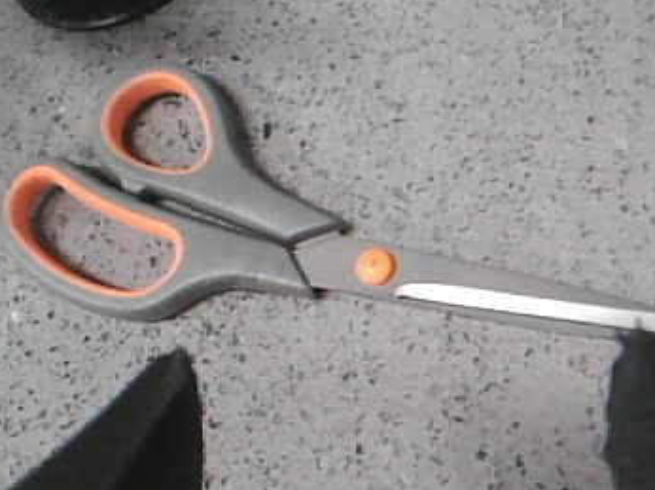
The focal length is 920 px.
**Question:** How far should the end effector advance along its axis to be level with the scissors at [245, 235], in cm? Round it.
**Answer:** around 13 cm

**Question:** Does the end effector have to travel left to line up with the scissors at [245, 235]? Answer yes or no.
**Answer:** yes

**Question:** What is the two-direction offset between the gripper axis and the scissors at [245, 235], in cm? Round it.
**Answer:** left 4 cm / down 4 cm

